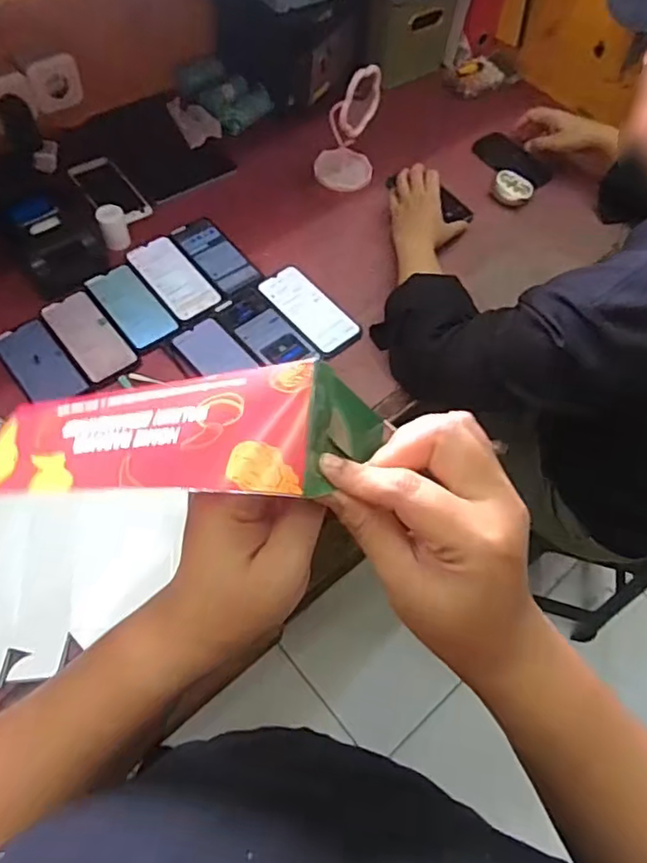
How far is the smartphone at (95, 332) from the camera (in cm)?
84.2
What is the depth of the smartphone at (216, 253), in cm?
93.2
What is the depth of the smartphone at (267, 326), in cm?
87.1
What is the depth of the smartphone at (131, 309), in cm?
86.9
